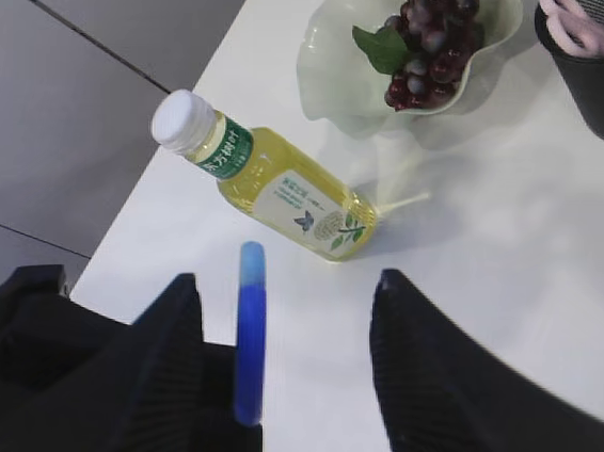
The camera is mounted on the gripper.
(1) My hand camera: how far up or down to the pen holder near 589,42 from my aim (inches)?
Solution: 0.7 inches up
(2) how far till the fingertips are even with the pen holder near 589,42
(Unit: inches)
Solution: 8.1 inches
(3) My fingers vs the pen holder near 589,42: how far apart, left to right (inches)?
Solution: 7.2 inches right
